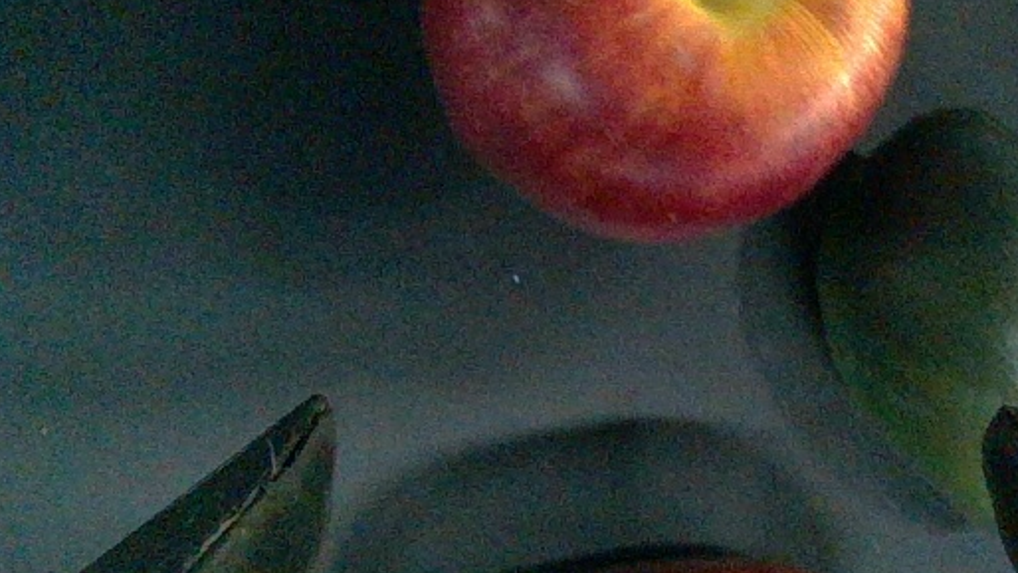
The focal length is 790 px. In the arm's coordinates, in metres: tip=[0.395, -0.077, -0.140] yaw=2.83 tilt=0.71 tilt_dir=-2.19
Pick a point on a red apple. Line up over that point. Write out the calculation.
Red apple: at (662, 64)
Spot straight below the gripper: (545, 403)
Error right in the image ≈ 0.001 m
Error up in the image ≈ 0.049 m
Image right, in the arm's axes = (cos(yaw), sin(yaw)) = (cos(2.83), sin(2.83)) = (-0.952, 0.307)
Image up, in the arm's axes = (-sin(yaw), cos(yaw)) = (-0.307, -0.952)
Move = error right × image right + error up × image up = 0.001 × (-0.952, 0.307) + 0.049 × (-0.307, -0.952) = (-0.016, -0.046) m
Goal = tip + move = (0.395, -0.077) + (-0.016, -0.046) = (0.379, -0.123) m
Length of the move = √((-0.016)² + (-0.046)²) = 0.049 m
Lined up already (within 0.02 m)? 0.049 ≥ 0.02, so no
